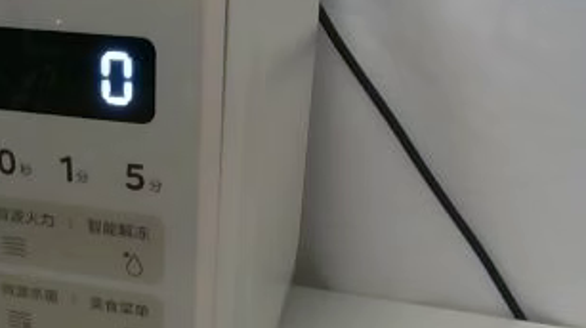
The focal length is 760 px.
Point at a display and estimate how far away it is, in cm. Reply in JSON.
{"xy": [92, 77], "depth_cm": 20.5}
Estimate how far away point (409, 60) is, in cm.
46.7
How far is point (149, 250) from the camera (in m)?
0.221
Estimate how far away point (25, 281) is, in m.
0.235
